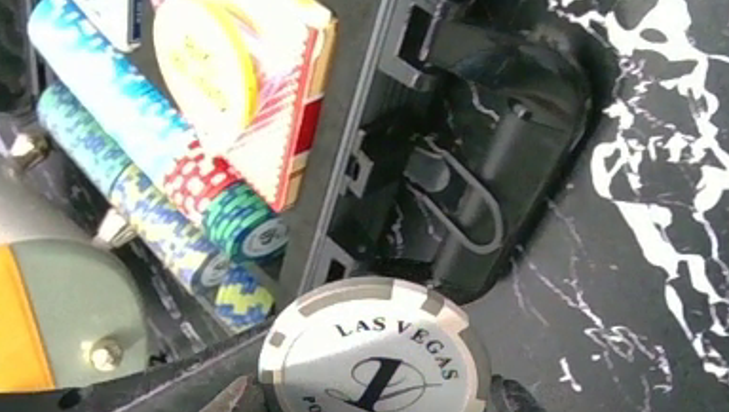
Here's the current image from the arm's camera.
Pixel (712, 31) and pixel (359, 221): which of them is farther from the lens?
pixel (359, 221)
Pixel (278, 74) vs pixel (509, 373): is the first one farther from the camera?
no
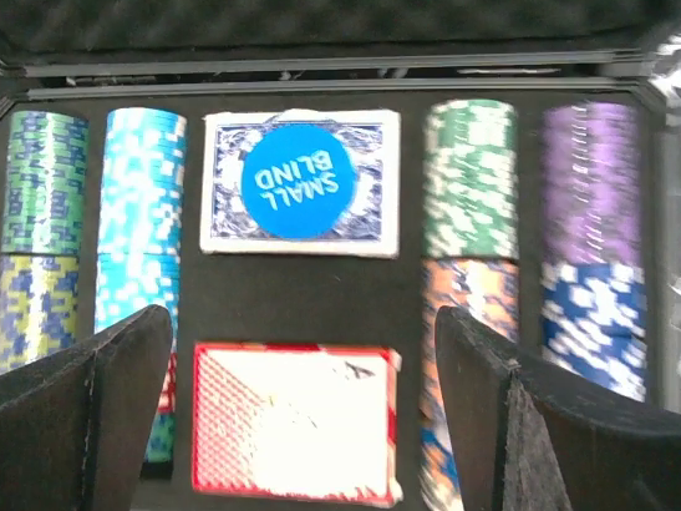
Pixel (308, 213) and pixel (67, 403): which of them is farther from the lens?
pixel (308, 213)
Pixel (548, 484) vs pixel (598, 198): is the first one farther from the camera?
no
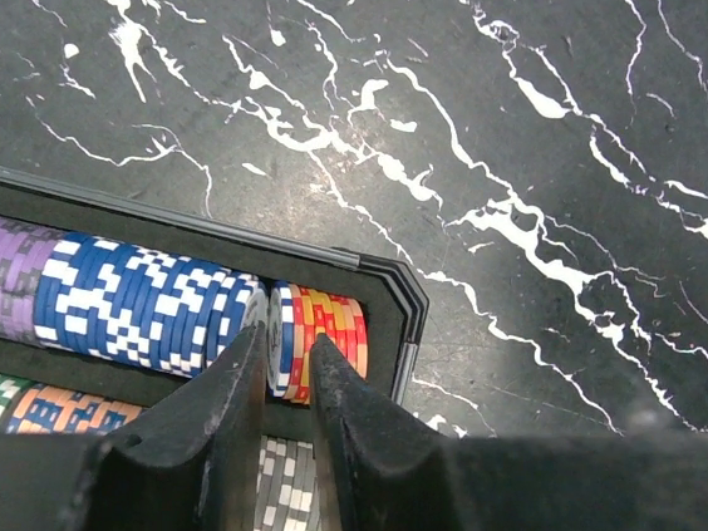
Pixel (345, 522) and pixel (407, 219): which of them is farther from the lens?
pixel (407, 219)
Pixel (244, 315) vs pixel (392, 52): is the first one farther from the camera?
no
